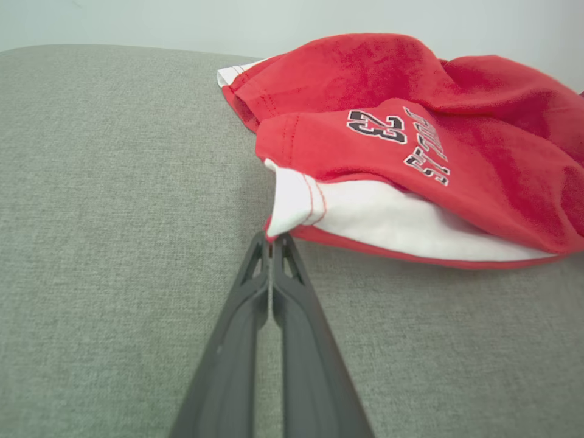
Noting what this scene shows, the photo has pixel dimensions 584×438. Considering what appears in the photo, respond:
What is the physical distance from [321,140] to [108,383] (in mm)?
129

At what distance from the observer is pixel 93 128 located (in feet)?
0.59

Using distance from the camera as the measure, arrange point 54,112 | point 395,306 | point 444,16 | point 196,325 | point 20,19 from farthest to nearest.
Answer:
1. point 444,16
2. point 20,19
3. point 54,112
4. point 395,306
5. point 196,325

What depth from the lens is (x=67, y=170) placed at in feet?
0.50

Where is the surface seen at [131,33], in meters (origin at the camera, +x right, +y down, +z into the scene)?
(-0.254, -0.297, 0.434)

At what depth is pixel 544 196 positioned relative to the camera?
151mm

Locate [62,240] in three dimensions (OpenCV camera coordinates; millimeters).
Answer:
(-106, 10, 127)

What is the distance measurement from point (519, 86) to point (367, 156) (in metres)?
0.13

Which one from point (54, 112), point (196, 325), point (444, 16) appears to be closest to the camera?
point (196, 325)

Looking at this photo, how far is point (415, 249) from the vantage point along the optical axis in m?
0.12

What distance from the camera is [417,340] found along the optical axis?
0.13 meters

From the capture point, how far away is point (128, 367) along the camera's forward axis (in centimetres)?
10.5

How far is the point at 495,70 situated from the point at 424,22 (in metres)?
0.41

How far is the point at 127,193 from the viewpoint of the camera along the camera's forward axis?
14.9 centimetres

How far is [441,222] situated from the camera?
0.13 meters

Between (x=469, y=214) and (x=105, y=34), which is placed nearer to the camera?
(x=469, y=214)

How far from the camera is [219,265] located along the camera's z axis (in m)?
0.13

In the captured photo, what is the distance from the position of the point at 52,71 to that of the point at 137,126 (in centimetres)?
14.1

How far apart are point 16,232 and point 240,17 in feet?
1.52

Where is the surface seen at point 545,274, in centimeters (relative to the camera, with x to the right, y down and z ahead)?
(13.9, 3.1, 17.0)

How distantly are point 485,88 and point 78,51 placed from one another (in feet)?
1.22

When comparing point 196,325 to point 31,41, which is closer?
point 196,325

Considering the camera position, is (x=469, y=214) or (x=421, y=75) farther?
(x=421, y=75)
